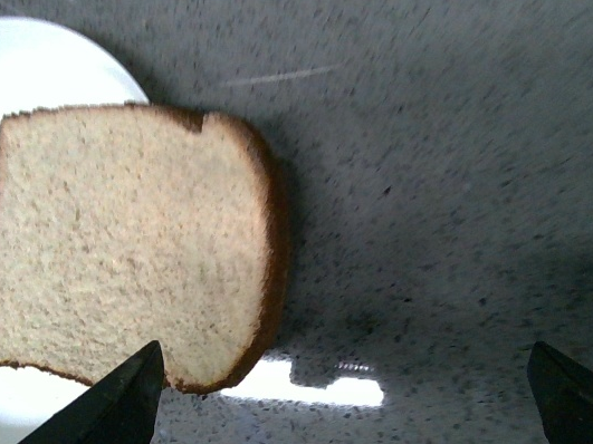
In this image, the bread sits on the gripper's left.
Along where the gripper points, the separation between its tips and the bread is 0.063m.
